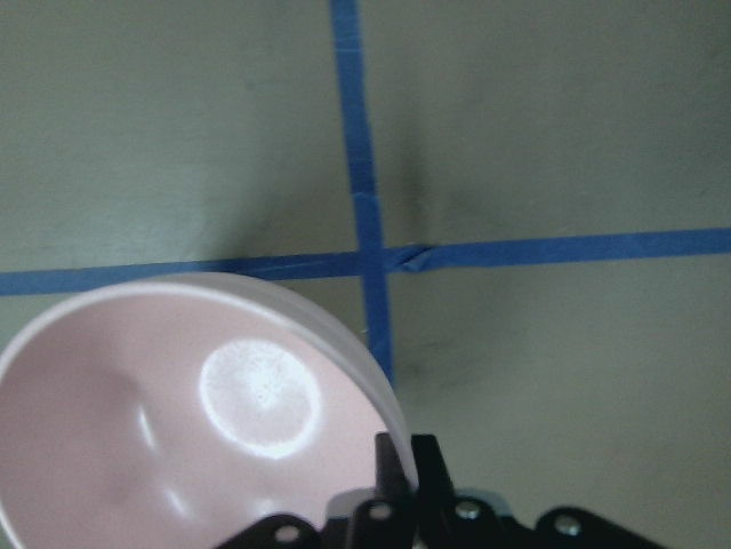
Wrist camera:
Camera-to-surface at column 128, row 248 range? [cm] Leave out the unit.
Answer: 20.7
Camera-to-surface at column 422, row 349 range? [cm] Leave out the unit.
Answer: 21.3
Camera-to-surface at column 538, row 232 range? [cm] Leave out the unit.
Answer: 19.7
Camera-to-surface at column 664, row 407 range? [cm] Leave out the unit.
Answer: 21.5
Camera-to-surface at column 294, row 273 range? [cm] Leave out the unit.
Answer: 20.7
